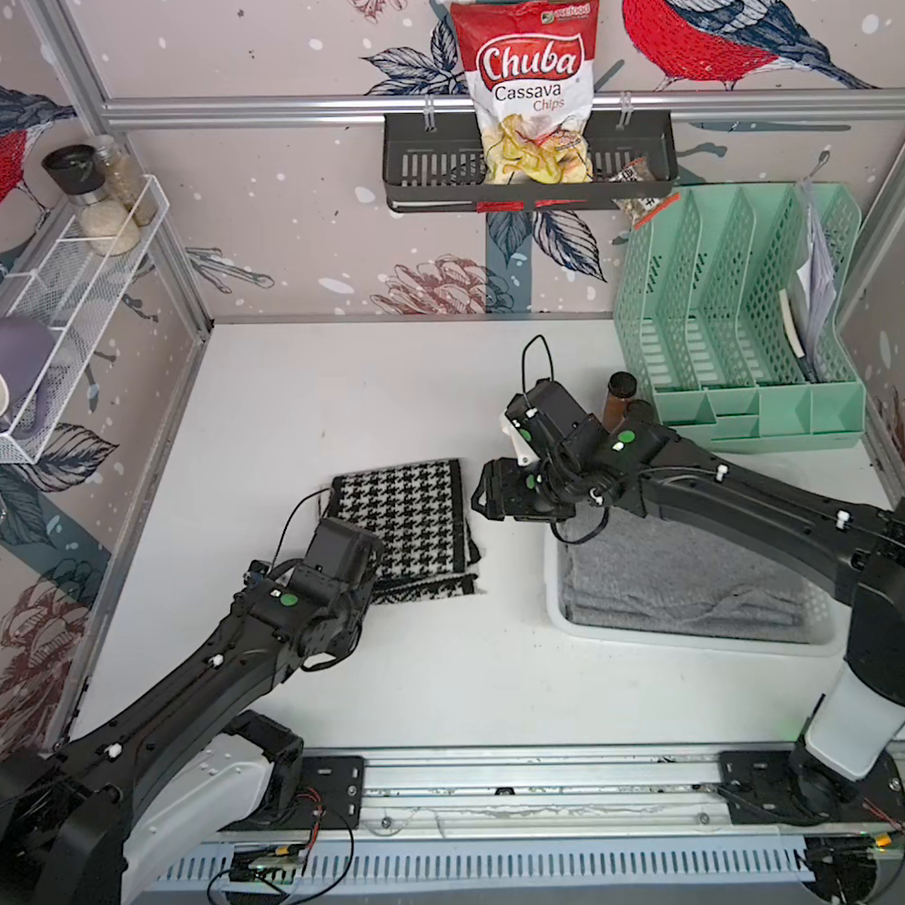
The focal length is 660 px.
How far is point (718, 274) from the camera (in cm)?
114.6
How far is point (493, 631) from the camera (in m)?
0.872
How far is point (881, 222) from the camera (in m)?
1.082
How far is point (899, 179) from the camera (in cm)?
103.3
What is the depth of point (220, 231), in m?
1.145
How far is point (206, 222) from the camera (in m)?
1.128
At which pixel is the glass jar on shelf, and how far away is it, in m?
(122, 174), 0.862 m
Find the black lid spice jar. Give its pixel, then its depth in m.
(109, 228), 0.845 m
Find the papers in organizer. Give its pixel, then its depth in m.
(808, 305), 0.940 m
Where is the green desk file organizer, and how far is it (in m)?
(726, 297), 1.127 m
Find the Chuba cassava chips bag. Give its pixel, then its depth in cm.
(533, 120), 86.6 cm
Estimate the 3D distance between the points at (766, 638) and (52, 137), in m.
1.107
